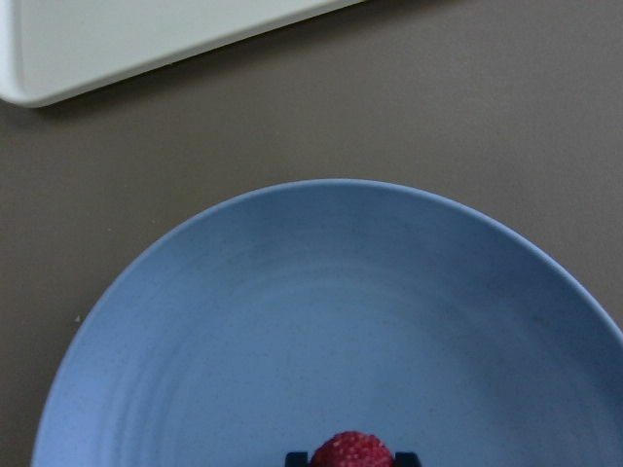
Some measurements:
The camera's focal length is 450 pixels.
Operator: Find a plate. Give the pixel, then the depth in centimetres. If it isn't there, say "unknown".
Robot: 342,291, 19.2 cm
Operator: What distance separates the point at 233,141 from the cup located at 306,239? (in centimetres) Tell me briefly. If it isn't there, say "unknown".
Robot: unknown
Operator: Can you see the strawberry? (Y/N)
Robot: Y.
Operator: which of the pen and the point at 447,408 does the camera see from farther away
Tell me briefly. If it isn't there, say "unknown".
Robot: unknown
